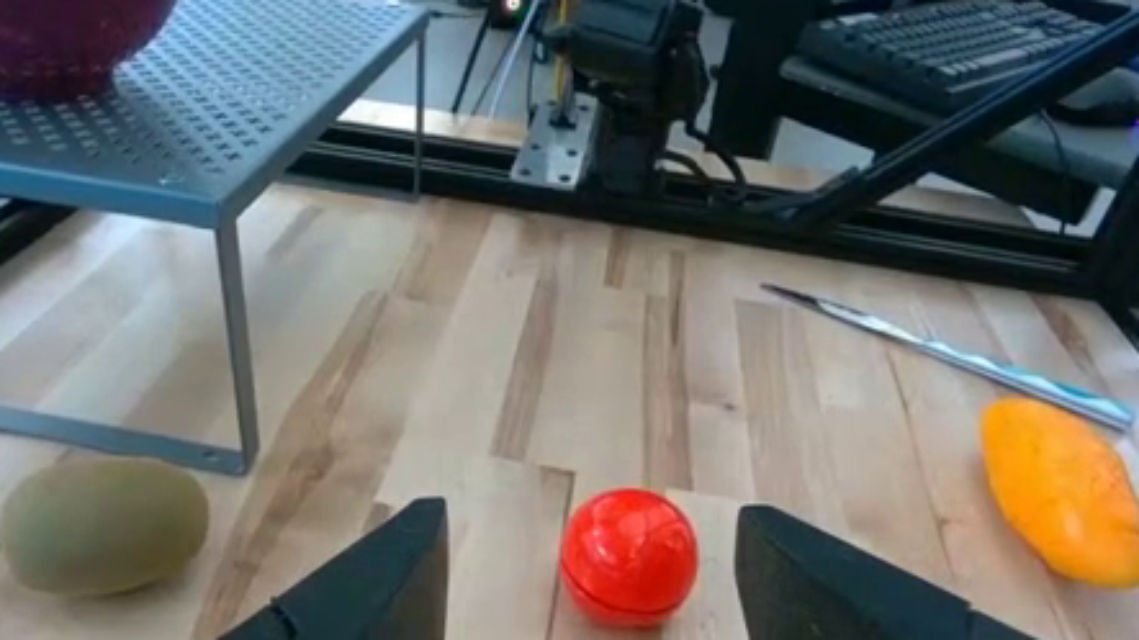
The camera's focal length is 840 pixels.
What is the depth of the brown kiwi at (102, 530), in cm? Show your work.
Real size ~ 5.1 cm
Endpoints: (102, 456), (102, 595)
Apparent size = 595 - 456 = 139 px
Depth = focal length * real size / apparent size = 840 * 5.1 / 139 = 30.8 cm
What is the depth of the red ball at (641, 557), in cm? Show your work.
Real size ~ 5.2 cm
Endpoints: (561, 557), (698, 557)
Apparent size = 698 - 561 = 137 px
Depth = focal length * real size / apparent size = 840 * 5.2 / 137 = 31.9 cm
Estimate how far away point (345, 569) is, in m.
0.084
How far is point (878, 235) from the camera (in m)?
0.615
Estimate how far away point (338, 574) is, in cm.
8.2
